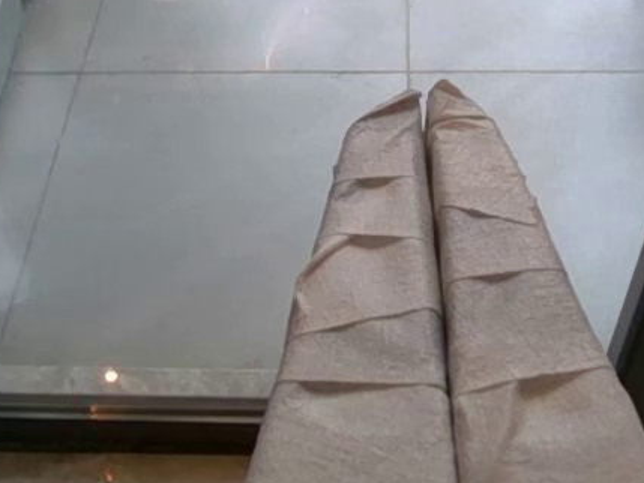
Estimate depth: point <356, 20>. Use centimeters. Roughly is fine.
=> Looks like 175 centimeters.
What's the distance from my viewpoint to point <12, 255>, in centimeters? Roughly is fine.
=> Approximately 151 centimeters.
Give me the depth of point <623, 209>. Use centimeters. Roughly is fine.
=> 147 centimeters from the camera.
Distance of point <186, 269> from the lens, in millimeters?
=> It's roughly 1474 millimeters from the lens.
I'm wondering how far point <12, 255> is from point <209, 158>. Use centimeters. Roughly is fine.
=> Approximately 34 centimeters.
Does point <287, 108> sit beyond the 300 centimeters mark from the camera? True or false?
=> false
